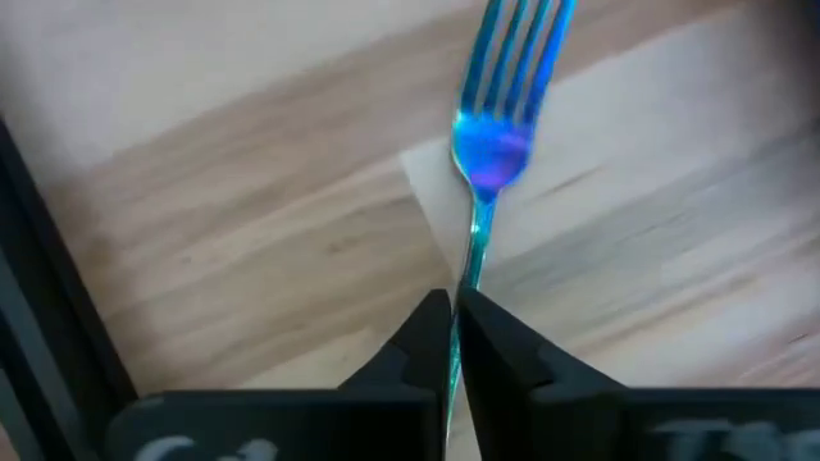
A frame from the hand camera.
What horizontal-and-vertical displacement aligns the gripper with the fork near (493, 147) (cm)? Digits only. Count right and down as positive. (1, -4)
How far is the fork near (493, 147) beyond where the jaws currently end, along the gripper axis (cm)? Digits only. 3
